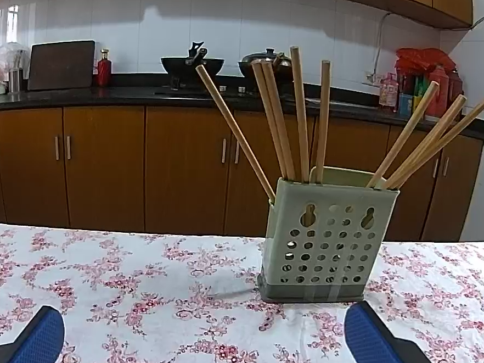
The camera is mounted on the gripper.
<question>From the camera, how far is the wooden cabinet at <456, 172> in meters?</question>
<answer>1.545 meters</answer>
